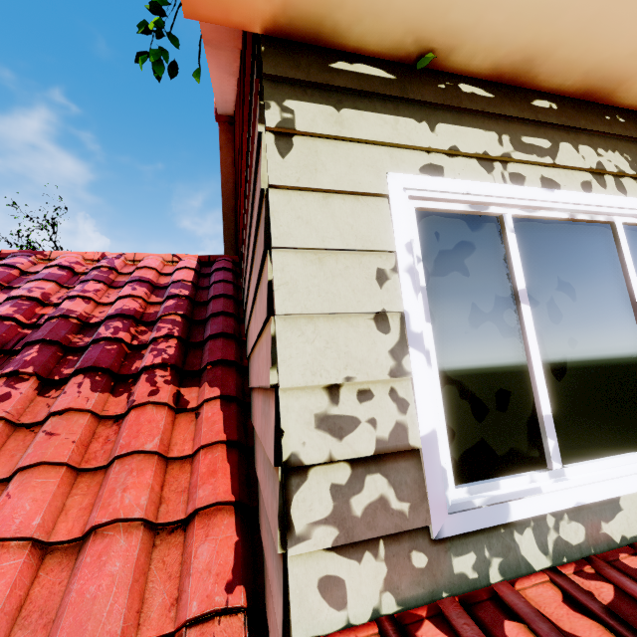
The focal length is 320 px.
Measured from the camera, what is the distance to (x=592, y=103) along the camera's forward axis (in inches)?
72.0

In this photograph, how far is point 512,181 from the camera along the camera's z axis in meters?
1.53

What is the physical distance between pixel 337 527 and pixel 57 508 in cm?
171

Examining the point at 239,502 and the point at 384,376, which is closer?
the point at 384,376

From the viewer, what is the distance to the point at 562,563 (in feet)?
3.90

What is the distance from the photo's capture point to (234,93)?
3848 mm

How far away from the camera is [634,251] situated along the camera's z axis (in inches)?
68.3

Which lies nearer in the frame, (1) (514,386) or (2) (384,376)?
(2) (384,376)

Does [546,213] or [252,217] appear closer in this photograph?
[546,213]

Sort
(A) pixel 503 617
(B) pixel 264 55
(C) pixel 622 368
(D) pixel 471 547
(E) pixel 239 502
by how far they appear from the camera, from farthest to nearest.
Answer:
(E) pixel 239 502 → (C) pixel 622 368 → (B) pixel 264 55 → (D) pixel 471 547 → (A) pixel 503 617

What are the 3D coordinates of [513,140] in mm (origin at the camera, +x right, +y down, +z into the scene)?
(971, -886, 1589)

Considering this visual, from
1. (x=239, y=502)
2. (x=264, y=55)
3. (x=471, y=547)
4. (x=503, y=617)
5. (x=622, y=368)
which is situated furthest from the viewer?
(x=239, y=502)

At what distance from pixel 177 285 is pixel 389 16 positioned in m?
3.45

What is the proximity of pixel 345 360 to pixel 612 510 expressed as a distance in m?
1.28

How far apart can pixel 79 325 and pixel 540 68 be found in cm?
402

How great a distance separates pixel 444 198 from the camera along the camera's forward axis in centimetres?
141

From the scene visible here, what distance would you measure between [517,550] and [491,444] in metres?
0.36

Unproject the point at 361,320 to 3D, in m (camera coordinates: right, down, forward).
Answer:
(0.16, 0.01, 1.20)

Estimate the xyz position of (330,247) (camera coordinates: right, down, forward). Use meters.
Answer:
(0.05, -0.27, 1.21)

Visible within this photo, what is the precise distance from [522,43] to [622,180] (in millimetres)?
945

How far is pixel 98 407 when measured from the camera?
232 cm

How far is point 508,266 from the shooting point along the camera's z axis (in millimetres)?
1490

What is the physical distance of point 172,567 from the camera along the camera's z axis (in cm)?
161
